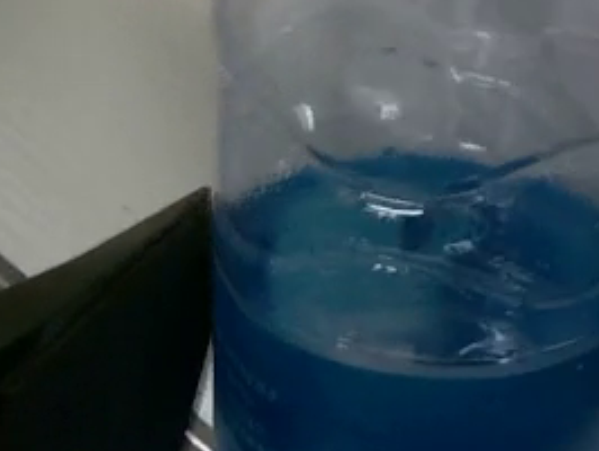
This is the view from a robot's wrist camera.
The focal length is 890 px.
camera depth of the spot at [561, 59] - 139 mm
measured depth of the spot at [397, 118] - 151 mm
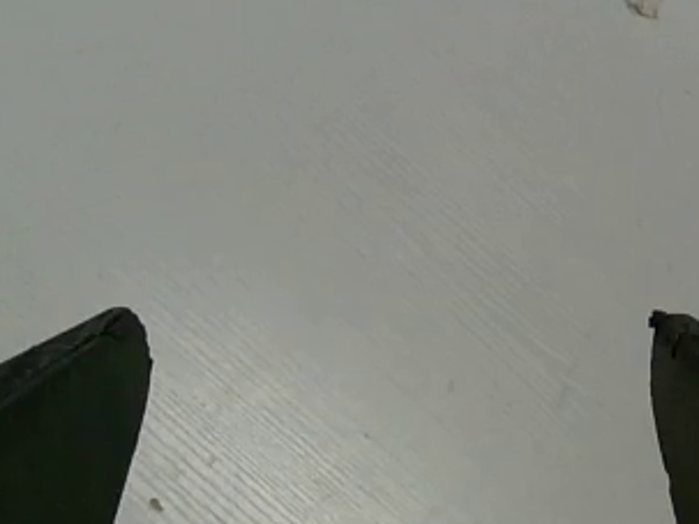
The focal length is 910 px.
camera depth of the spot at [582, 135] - 539 mm
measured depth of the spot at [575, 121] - 541 mm
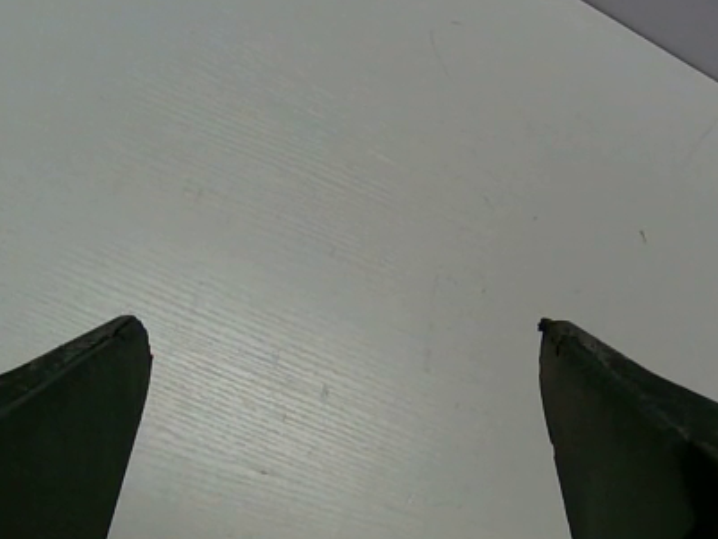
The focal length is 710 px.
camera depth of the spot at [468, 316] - 420 mm
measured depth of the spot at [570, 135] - 487 mm
